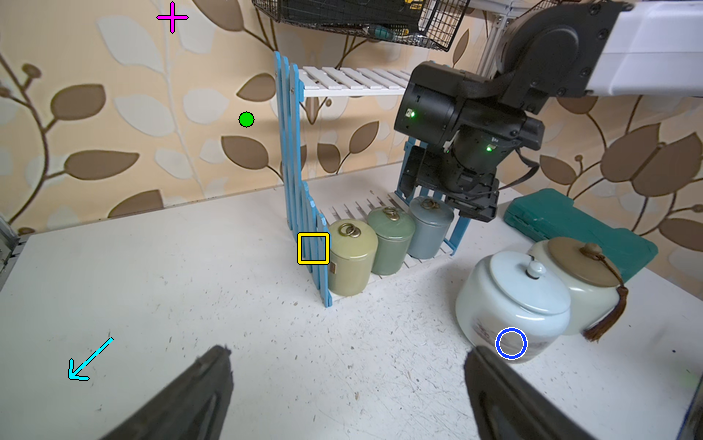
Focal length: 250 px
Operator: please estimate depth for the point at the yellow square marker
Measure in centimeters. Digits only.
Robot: 37.3
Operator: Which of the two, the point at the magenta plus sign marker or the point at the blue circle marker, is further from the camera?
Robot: point at the magenta plus sign marker
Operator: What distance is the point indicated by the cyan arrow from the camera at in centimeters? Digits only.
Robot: 28.6
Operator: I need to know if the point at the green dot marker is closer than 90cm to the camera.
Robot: yes
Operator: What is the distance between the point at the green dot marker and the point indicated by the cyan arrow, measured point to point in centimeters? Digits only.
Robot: 46.3
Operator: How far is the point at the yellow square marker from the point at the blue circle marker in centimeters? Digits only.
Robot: 29.1
